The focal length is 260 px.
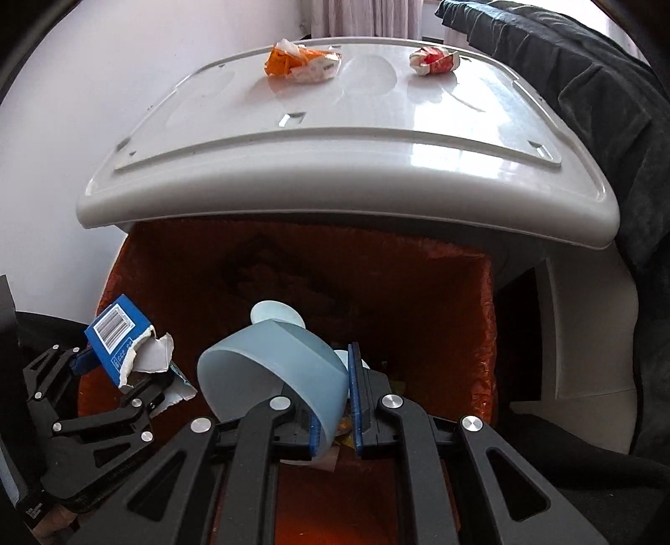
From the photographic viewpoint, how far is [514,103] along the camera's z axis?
204mm

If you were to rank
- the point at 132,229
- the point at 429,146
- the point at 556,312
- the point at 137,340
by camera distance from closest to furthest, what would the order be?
the point at 137,340 → the point at 429,146 → the point at 132,229 → the point at 556,312

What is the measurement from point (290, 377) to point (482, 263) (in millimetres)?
161

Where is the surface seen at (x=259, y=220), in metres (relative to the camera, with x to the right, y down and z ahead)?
(-0.064, -0.058, 0.202)

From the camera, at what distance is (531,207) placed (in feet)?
0.433

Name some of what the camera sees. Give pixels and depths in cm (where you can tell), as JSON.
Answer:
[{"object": "red wrapper", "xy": [435, 61]}, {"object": "white counter", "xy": [347, 168], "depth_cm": 14.7}, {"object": "dark bed cover", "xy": [586, 84]}, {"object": "orange wrapper", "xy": [299, 63]}, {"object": "pale blue plastic cup", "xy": [272, 373]}]

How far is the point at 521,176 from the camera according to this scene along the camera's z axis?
14.1 cm

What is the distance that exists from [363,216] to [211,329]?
0.330 meters

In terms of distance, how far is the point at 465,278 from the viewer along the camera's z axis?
0.616 feet

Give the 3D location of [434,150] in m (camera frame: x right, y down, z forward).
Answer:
(0.070, -0.102, 0.159)

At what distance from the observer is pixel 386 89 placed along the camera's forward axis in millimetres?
208

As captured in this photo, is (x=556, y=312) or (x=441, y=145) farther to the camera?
(x=556, y=312)

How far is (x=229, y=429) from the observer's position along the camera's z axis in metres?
0.069

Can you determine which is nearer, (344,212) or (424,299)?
(344,212)

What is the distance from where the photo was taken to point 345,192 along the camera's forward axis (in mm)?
150

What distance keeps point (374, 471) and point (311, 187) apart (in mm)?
396

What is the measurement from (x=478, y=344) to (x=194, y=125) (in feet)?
1.133

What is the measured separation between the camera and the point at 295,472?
338 millimetres
